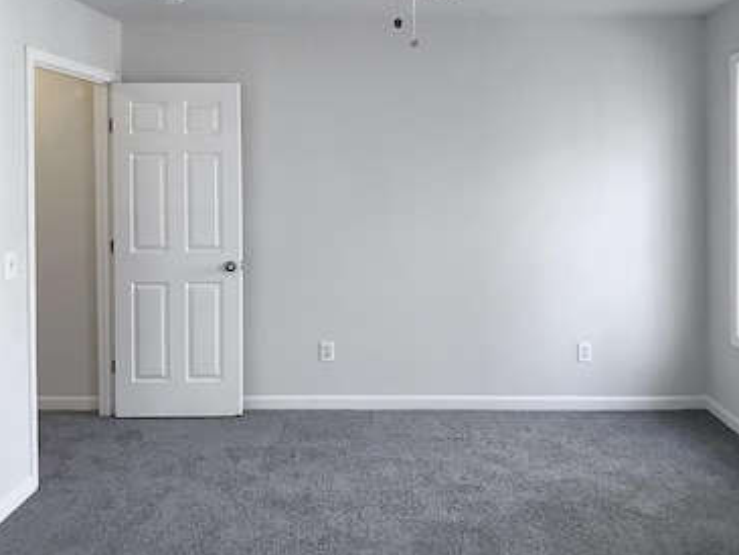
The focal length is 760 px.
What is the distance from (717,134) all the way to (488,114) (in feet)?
4.37

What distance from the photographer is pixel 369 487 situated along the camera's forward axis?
3.53 m

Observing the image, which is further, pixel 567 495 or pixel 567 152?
pixel 567 152

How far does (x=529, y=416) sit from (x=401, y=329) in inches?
36.8

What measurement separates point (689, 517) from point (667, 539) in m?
0.25

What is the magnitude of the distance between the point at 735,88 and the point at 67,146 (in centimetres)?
389

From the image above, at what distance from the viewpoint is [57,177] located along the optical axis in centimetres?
470

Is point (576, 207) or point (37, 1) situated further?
point (576, 207)

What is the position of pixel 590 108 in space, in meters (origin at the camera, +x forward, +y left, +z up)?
(4.50, -1.34, 1.02)

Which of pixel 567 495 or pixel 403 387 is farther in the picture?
pixel 403 387

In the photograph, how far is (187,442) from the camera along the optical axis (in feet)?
13.7

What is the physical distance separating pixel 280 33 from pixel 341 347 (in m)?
1.95

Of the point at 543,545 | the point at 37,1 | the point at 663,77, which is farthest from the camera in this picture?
the point at 663,77

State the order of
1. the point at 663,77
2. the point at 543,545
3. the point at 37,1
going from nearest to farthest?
the point at 543,545 < the point at 37,1 < the point at 663,77

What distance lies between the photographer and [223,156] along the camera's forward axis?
4.49 metres

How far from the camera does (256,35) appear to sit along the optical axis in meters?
4.57

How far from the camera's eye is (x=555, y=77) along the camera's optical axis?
4.50 meters

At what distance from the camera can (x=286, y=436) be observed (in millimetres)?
4238

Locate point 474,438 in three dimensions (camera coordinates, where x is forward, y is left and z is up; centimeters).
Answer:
(418, -59, -89)

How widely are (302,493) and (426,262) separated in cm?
172

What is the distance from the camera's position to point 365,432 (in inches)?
169

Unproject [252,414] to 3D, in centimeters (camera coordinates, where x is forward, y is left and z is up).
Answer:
(465, 71, -83)

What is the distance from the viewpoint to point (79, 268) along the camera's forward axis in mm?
4738
